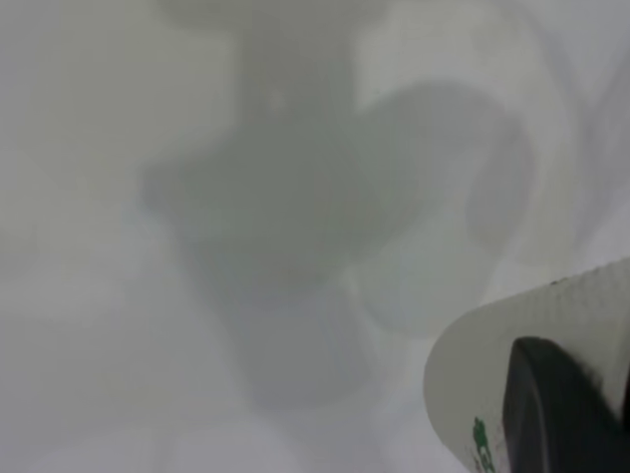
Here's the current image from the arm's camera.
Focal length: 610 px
The distance from the camera to point (388, 224) is 30.6 cm.
The 3D distance between point (387, 137) and point (413, 83) comes to 2.7 cm.
Of the two, point (413, 83) and point (367, 406), the one nearest the camera is point (413, 83).
From the viewpoint of this photo, point (411, 264) is 31.3 cm away.
Looking through the camera, point (574, 247) is about 31.3 cm away.
As the crow flies, point (367, 406) to point (388, 224) is 10.4 cm.
Relative to the camera, point (387, 137) sits at a depth of 29.5 cm.
